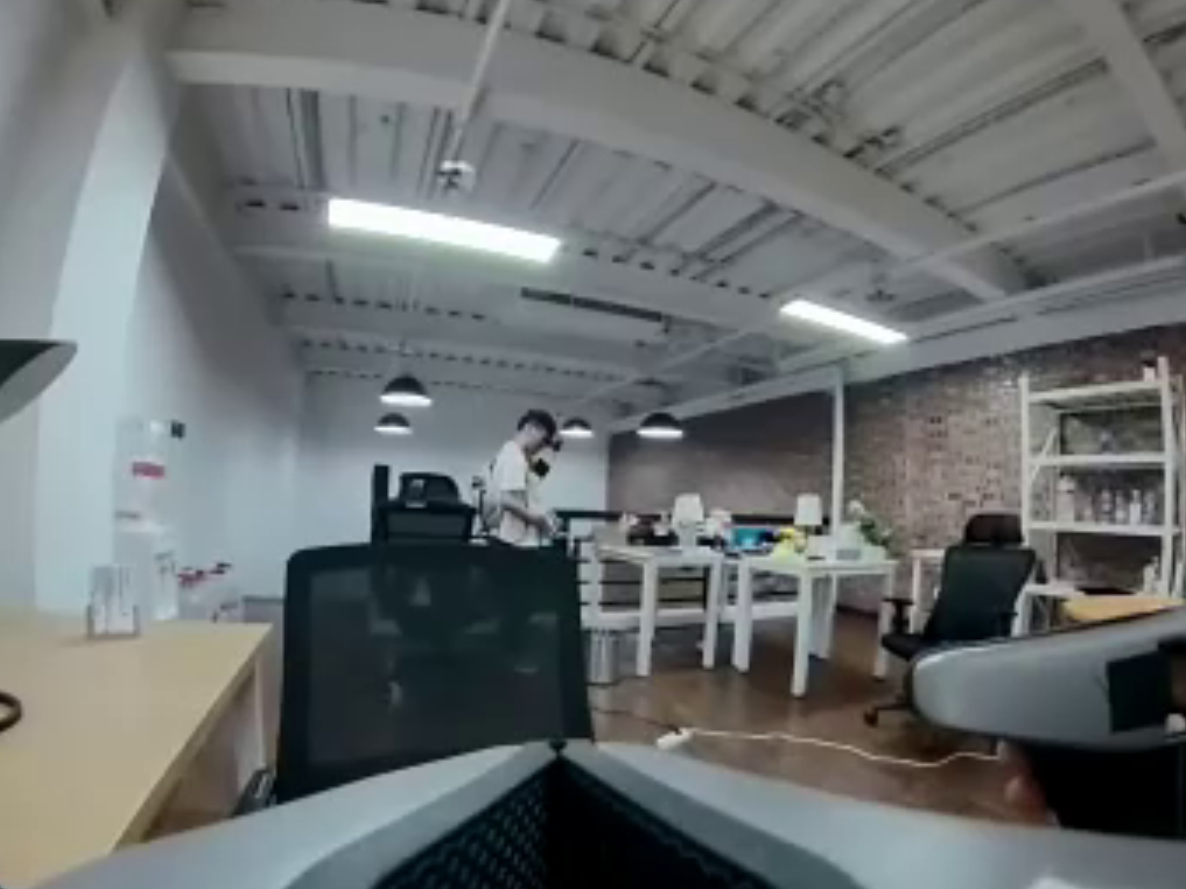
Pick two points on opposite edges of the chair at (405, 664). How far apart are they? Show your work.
Actual size ~ 47.5 cm
Opposite edges: (284, 678), (580, 645)
Size in the image = sqrt((580 - 284)**2 + (678 - 645)**2) = 298 px
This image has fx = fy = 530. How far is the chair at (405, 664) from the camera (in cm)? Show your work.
Distance from the camera = focal length * actual size / size in the image = 530 * 47.5 / 298 = 84.5 cm
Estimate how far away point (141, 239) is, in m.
1.627
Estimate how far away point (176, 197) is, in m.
2.351
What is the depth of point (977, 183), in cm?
246.1
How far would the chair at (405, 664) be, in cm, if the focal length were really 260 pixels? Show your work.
Distance from the camera = focal length * actual size / size in the image = 260 * 47.5 / 298 = 41.4 cm
